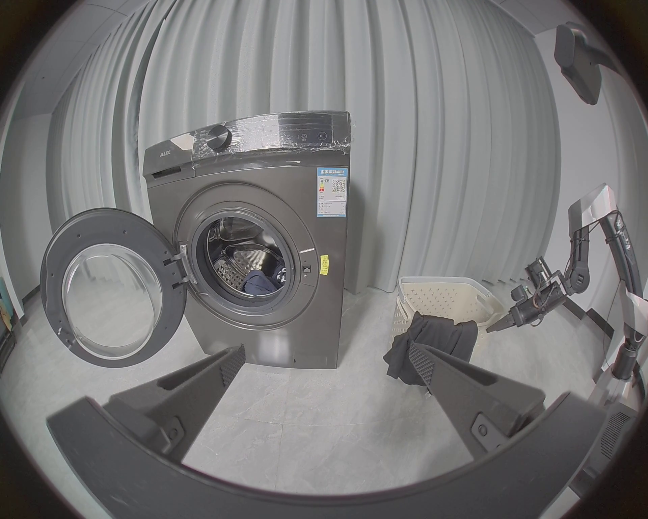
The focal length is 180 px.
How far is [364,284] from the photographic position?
1.15m

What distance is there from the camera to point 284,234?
424mm

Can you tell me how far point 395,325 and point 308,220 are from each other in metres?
0.53

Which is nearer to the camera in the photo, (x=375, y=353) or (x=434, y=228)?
(x=375, y=353)

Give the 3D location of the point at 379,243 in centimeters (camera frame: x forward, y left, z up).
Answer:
(107.6, -35.2, 9.4)

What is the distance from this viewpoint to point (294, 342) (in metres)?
0.56

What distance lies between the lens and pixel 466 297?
62.8 centimetres

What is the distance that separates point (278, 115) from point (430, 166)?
90.1 centimetres

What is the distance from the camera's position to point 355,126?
769mm

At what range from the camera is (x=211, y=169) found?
0.35 meters

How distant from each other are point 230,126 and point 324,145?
22.8 centimetres

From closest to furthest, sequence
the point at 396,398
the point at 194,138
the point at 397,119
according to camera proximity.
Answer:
the point at 194,138 → the point at 396,398 → the point at 397,119

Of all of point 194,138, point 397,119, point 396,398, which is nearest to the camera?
point 194,138

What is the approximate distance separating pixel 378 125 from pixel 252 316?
106.3 centimetres

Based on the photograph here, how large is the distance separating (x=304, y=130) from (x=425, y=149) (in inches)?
34.19

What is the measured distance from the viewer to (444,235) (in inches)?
39.28

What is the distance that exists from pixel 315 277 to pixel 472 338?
52.0 cm

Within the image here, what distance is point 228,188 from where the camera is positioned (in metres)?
0.38

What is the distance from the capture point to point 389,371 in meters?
0.49

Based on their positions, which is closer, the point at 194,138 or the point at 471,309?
the point at 194,138

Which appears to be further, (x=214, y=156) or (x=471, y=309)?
(x=471, y=309)

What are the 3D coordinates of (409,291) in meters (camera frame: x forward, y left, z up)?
(0.665, -0.349, -0.136)

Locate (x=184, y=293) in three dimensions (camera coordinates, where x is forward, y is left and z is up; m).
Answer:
(0.456, 0.442, -0.111)
